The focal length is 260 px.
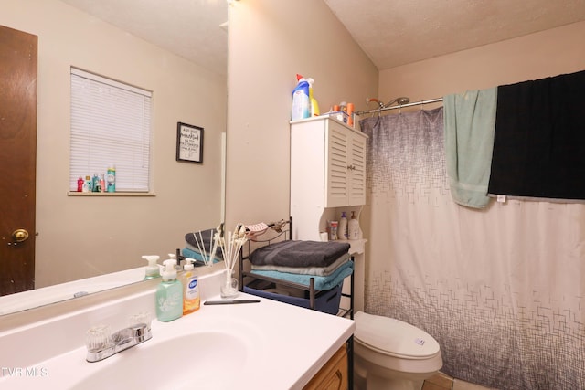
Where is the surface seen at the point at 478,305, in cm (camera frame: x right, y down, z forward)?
(121, 72, 171)

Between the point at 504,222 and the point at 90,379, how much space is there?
2066 mm

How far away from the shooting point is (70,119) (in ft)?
2.11

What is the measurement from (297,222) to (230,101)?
2.12 ft

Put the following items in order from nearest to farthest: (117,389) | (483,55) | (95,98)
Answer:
(117,389) < (95,98) < (483,55)

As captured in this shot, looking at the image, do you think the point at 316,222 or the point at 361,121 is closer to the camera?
the point at 316,222

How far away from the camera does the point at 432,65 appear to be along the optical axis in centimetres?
231

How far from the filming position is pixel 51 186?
62cm

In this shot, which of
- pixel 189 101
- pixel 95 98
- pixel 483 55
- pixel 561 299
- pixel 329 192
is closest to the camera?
pixel 95 98

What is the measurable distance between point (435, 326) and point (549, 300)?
2.15 ft

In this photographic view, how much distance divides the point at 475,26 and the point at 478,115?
2.48 feet

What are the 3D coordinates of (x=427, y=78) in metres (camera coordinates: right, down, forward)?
(1.20, -1.04, 2.34)

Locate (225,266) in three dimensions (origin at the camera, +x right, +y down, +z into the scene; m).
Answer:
(-0.26, 0.27, 1.00)

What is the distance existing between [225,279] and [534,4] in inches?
95.6

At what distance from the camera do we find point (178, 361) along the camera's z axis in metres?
0.66

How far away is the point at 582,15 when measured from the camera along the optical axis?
176 centimetres

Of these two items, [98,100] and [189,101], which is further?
[189,101]

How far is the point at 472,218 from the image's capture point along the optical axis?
1734 mm

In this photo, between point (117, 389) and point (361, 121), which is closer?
point (117, 389)

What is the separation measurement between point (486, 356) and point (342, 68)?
2.13 meters

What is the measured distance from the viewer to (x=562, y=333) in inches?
58.6

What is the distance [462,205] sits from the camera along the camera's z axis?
1753mm

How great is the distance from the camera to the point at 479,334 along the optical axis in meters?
1.69
